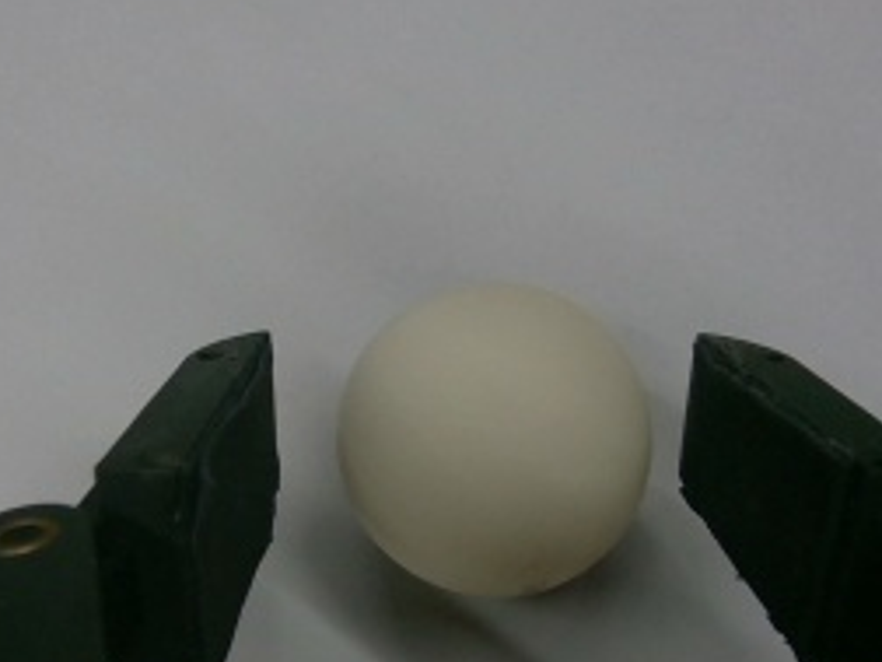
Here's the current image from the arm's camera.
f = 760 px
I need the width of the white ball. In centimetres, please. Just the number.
3.7

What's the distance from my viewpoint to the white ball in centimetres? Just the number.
8.4

